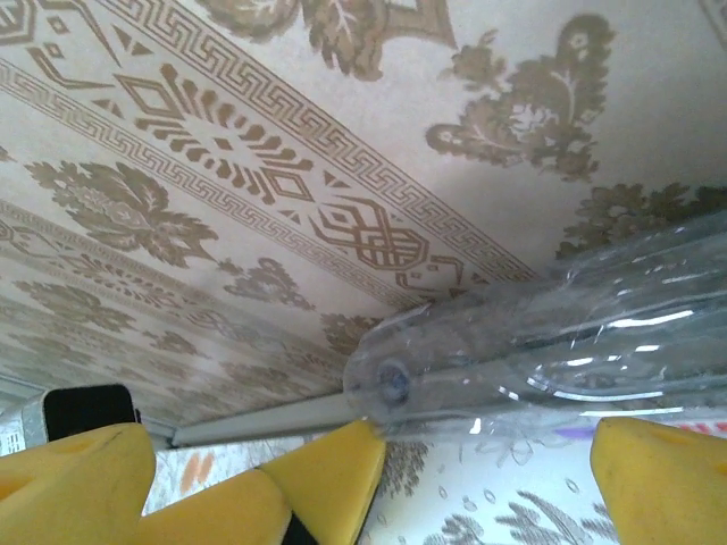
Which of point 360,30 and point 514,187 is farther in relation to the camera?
point 514,187

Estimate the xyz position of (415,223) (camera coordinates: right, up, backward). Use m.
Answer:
(0.017, 0.017, -0.152)

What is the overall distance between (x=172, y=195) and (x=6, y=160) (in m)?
0.063

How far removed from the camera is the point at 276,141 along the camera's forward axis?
0.132 metres

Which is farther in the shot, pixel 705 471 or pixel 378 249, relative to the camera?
pixel 378 249

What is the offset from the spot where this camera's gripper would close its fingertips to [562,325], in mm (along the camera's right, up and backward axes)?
(58, 20, -40)

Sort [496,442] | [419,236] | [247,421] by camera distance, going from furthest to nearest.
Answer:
[247,421]
[496,442]
[419,236]

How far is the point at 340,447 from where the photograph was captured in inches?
7.92

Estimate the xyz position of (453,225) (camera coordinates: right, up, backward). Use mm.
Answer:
(29, 16, -149)

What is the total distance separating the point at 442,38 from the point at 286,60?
38 millimetres

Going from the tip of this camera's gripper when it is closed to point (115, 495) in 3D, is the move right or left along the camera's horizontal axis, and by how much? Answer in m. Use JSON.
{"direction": "left", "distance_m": 0.048}

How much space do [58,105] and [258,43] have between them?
0.074 metres

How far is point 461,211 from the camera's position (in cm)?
14.3

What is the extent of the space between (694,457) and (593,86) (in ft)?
0.254

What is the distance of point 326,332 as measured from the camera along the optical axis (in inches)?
9.61

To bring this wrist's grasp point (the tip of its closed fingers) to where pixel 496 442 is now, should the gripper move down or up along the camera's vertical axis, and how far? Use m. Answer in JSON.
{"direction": "down", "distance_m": 0.034}

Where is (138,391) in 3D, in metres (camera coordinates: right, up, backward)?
(-0.242, -0.126, -0.466)

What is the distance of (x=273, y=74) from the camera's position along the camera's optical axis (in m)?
0.112

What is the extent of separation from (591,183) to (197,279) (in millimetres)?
177

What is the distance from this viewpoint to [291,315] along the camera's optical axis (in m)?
0.233

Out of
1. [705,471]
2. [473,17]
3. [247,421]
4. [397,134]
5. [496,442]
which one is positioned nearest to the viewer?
[705,471]

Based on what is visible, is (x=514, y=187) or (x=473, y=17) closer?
(x=473, y=17)

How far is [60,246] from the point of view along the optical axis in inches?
8.45

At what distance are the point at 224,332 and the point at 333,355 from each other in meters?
0.069

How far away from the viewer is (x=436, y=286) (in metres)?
0.183

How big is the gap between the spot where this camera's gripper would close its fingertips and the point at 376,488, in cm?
15.0

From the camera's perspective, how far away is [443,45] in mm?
98
